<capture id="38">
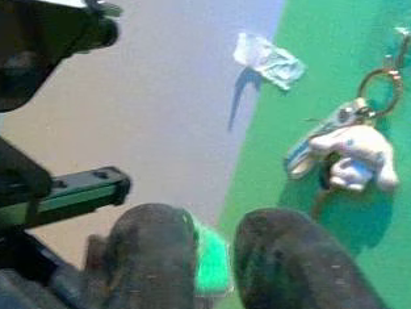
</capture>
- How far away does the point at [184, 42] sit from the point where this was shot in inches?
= 17.8
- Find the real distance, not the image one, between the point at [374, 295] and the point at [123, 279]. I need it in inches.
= 1.4
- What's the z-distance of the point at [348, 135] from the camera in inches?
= 12.3
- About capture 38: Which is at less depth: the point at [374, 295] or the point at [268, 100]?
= point at [374, 295]
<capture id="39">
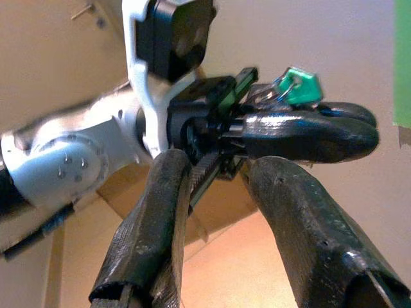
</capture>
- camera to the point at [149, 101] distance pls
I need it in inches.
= 6.0
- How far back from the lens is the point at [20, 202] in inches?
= 7.9
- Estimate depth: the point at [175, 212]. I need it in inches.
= 2.6
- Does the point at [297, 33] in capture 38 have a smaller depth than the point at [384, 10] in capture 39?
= No.
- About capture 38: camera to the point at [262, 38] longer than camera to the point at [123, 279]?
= Yes.
